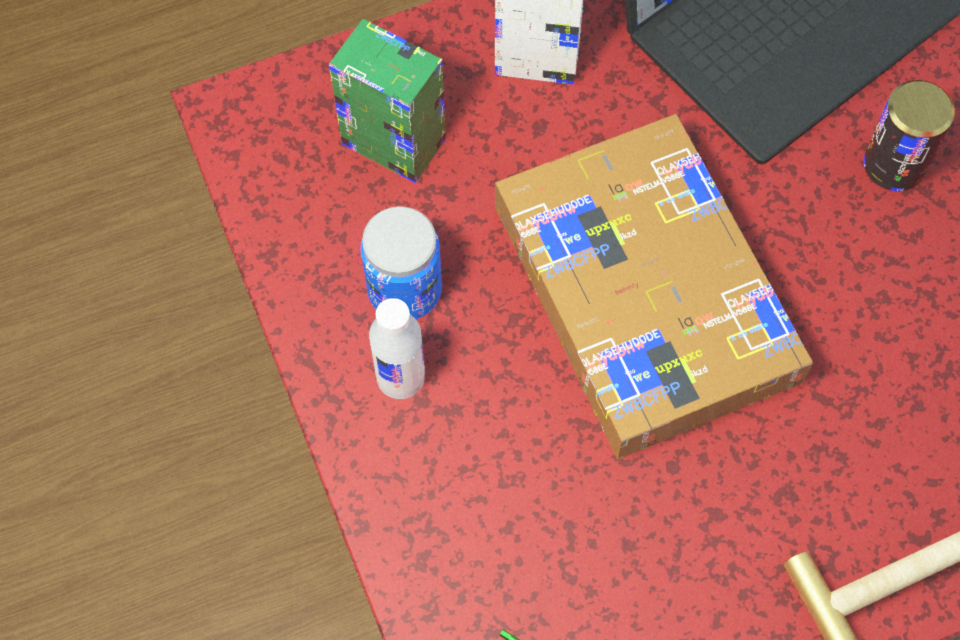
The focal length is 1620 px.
the box seen at (x=389, y=100) distance from the point at (x=847, y=459) (m)	0.57
depth to the bottle seen at (x=397, y=350) (m)	1.51
the box seen at (x=389, y=100) z distance from camera (m)	1.58
the point at (x=348, y=110) depth from viewpoint (m)	1.65
deeper of the point at (x=925, y=318) and the point at (x=322, y=530)	point at (x=322, y=530)
camera-to-can seen at (x=908, y=135) distance (m)	1.60
the point at (x=864, y=57) distance from viewpoint (m)	1.76
